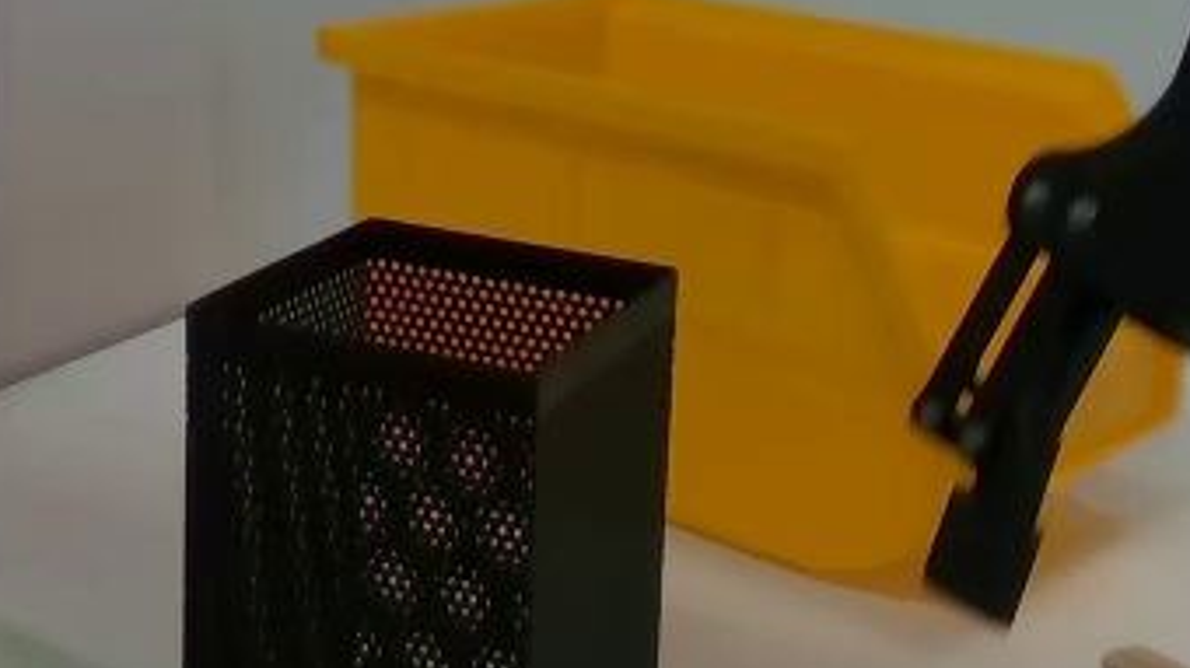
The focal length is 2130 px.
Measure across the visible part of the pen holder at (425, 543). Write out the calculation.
Physical size: about 9.5 cm
Edges: (187, 536), (663, 542)
Size in pixels = sqrt((663 - 187)^2 + (542 - 536)^2) = 476 px
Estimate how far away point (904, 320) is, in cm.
50.3
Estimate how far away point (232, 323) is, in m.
0.389
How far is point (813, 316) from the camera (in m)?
0.521
